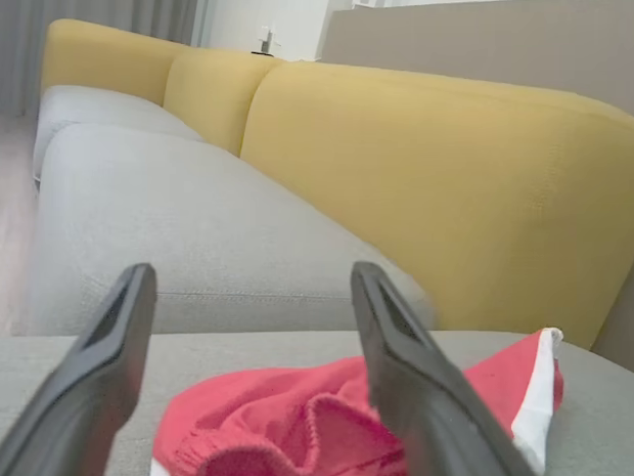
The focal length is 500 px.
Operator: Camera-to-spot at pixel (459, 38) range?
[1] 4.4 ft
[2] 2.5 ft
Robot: 1
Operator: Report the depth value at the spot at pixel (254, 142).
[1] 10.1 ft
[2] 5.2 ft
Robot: 2
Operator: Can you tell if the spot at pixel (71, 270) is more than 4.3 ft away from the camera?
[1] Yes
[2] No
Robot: 2
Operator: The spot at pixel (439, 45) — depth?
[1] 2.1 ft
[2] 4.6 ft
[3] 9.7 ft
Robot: 2
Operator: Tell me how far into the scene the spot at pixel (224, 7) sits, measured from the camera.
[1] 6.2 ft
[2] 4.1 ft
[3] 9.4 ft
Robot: 3
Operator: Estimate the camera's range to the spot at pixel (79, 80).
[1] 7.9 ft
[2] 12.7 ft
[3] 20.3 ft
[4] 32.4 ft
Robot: 1
